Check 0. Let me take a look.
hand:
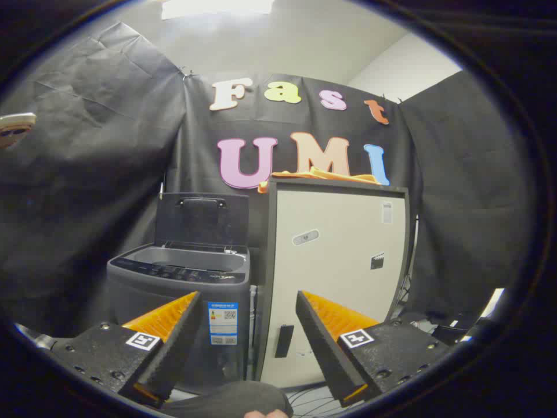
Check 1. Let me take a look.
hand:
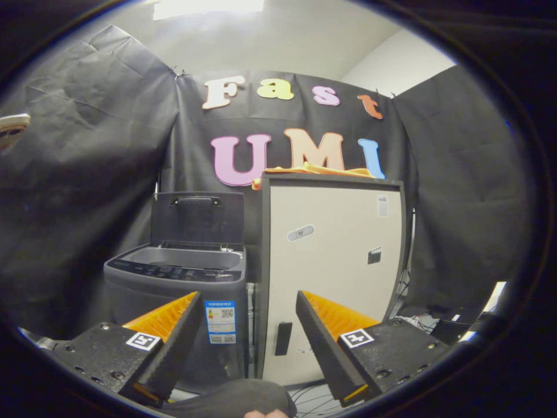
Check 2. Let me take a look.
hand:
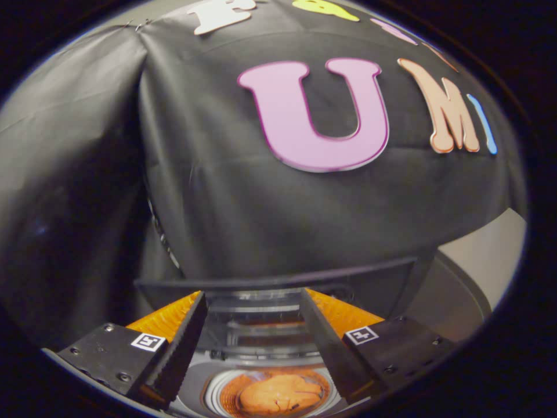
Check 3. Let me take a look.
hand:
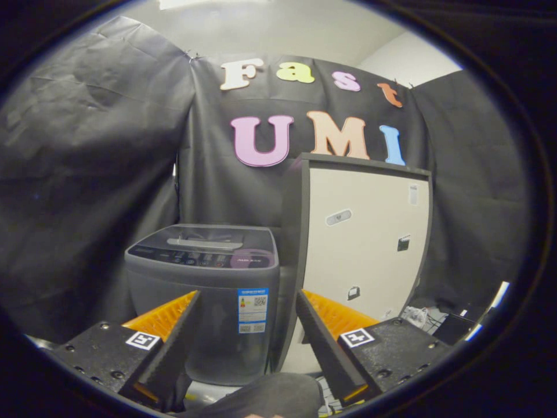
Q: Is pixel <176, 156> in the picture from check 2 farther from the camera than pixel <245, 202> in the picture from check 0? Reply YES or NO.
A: NO.
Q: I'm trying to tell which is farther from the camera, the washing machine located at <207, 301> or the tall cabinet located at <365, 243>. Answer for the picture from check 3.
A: The tall cabinet.
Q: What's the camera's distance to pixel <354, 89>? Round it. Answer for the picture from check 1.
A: About 107 centimeters.
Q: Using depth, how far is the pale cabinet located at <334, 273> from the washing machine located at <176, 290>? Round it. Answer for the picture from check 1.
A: About 33 centimeters.
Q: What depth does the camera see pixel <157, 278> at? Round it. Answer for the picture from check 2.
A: About 30 centimeters.
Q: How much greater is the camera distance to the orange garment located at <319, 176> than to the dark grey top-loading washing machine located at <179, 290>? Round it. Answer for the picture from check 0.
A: About 10 centimeters.
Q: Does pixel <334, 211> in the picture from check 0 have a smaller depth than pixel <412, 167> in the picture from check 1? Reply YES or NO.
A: YES.
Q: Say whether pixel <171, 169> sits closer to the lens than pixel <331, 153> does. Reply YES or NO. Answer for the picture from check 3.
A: YES.
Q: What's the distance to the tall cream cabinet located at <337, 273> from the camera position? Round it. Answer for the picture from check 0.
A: About 38 centimeters.
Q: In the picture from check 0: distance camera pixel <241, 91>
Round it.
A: About 92 centimeters.
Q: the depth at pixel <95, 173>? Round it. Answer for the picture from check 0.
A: About 38 centimeters.
